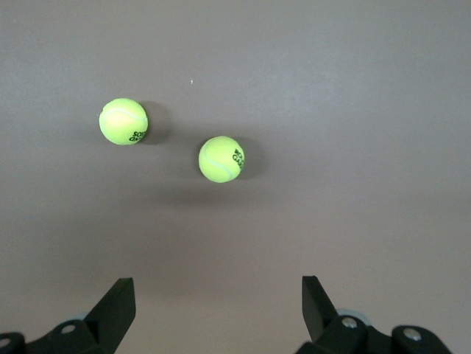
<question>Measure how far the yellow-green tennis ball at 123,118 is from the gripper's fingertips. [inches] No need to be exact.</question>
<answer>12in</answer>
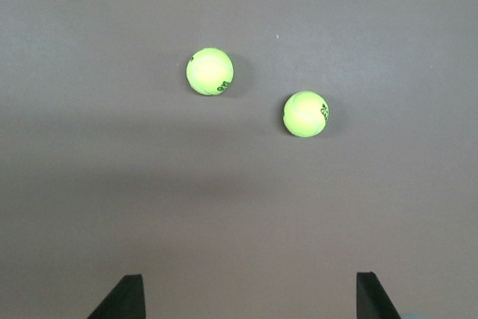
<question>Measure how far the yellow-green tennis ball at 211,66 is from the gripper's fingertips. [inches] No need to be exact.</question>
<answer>15in</answer>
